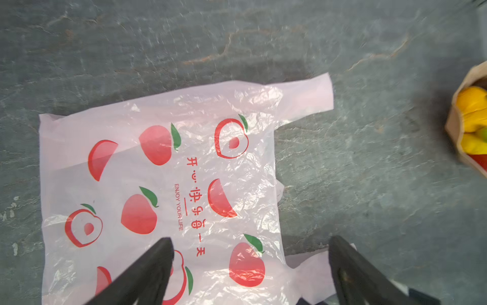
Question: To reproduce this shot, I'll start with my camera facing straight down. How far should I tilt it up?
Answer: roughly 9°

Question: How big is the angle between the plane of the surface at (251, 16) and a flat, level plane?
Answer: roughly 0°

